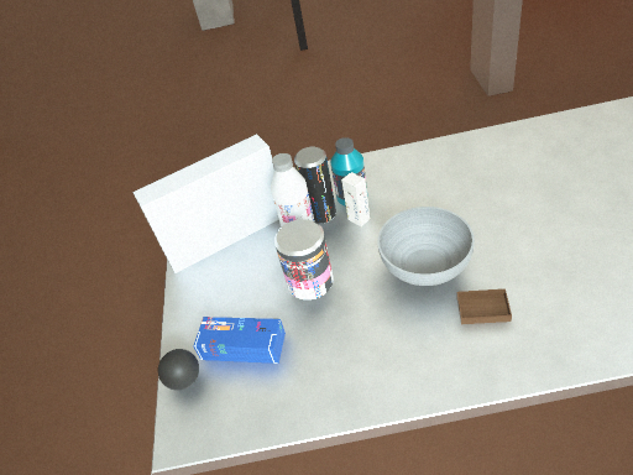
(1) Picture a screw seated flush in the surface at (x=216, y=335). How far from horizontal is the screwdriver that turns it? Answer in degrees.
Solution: About 90 degrees.
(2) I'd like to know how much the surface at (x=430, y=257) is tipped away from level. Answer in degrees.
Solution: About 0 degrees.
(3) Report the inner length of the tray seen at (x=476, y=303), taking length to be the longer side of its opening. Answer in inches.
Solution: About 2.6 inches.
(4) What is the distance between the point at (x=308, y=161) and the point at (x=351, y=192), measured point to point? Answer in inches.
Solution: About 3.5 inches.
